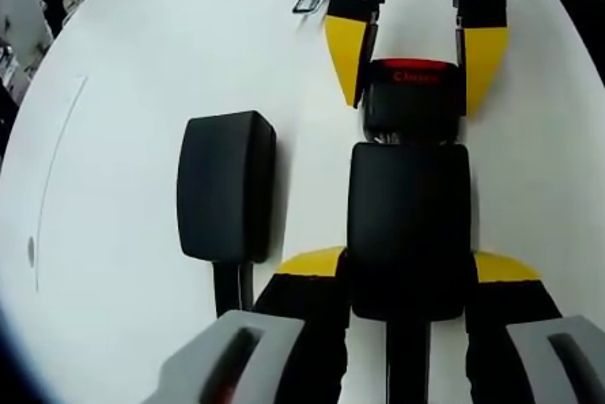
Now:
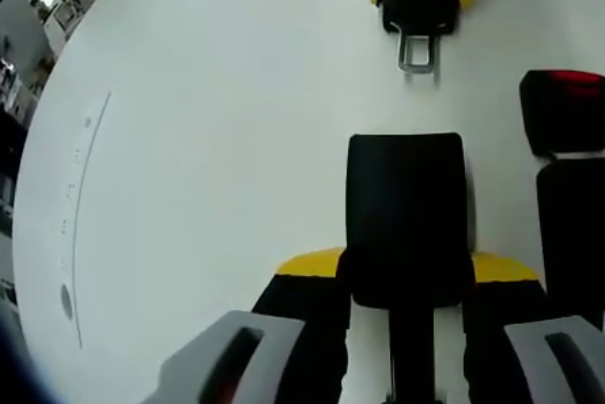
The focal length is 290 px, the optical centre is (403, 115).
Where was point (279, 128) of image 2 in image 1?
[184, 101]
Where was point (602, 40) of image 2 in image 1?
hidden
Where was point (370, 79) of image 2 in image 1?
[255, 65]
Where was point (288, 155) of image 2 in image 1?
[184, 122]
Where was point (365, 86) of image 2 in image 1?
[249, 70]
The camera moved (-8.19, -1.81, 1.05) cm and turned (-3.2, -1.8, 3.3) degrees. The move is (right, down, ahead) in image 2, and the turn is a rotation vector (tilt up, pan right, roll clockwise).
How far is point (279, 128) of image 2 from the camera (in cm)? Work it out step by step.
Match in image 1: (184, 101)
Lens distortion: too large to triangulate
Depth by eye: about 16.2 cm
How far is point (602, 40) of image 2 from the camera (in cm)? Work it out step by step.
Match in image 1: hidden, so can't triangulate
Depth by eye: about 19.0 cm
